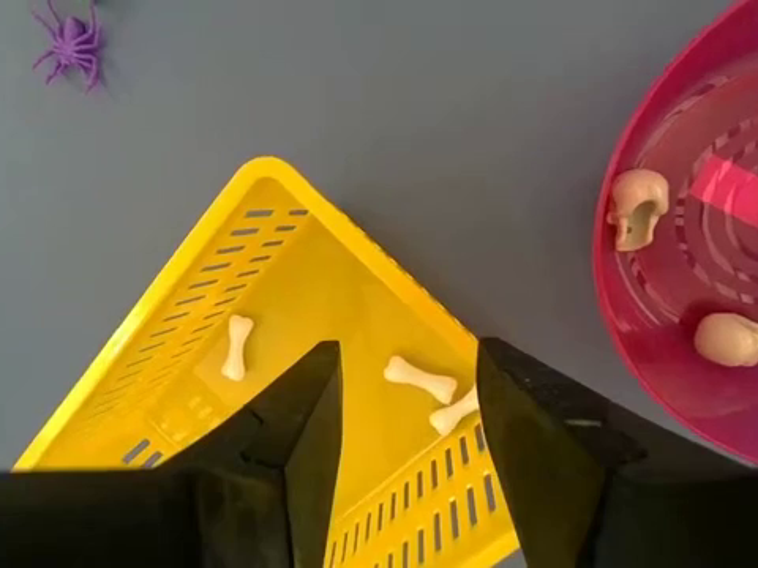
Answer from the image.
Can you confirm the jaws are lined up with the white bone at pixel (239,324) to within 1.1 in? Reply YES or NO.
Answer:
NO
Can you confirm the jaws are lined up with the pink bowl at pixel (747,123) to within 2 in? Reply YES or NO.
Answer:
NO
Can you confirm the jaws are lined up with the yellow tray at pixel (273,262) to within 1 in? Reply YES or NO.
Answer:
NO
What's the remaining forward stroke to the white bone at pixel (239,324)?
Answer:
7.3 cm
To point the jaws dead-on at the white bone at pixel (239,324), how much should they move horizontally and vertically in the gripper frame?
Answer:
5.5 cm left; 2.4 cm down
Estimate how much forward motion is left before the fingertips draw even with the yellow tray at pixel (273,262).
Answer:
7.7 cm
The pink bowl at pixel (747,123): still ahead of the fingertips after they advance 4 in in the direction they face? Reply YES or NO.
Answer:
NO
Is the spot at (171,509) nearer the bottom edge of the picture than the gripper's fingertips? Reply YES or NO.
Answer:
YES
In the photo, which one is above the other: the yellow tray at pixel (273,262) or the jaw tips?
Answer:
the yellow tray at pixel (273,262)
